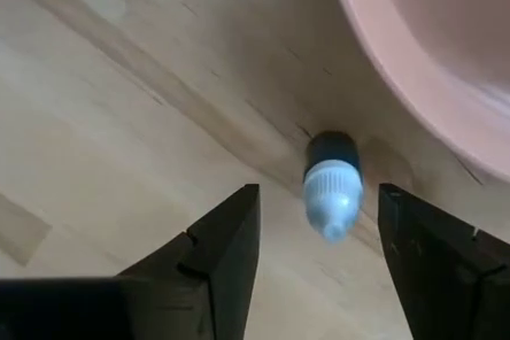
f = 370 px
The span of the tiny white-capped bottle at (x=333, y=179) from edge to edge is 0.6 in.
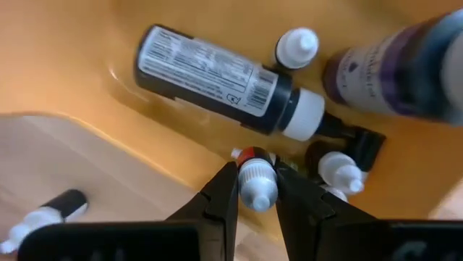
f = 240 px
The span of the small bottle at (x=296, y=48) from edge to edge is 0.7 in.
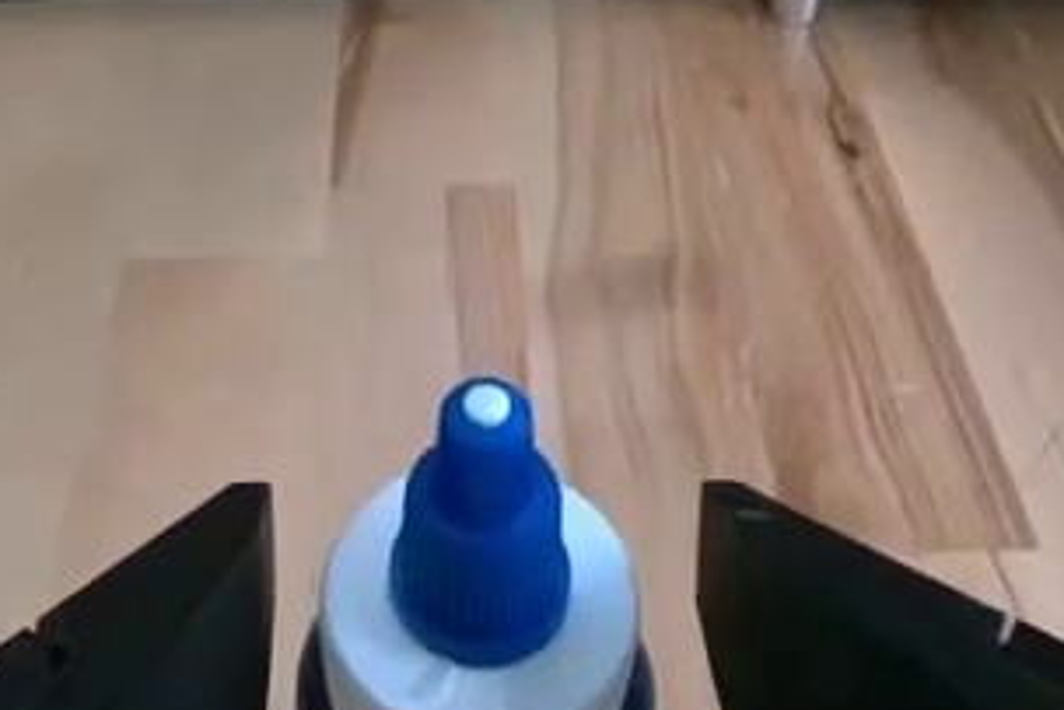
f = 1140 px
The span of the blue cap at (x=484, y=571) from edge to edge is 0.4 in.
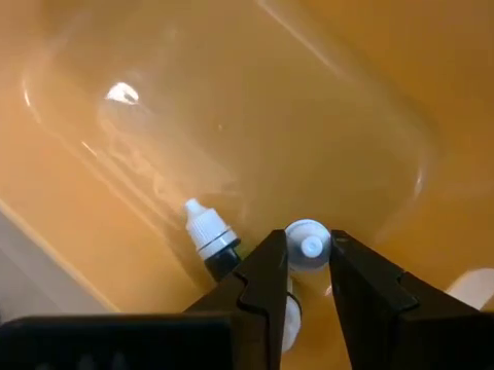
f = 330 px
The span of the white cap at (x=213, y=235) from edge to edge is 0.6 in.
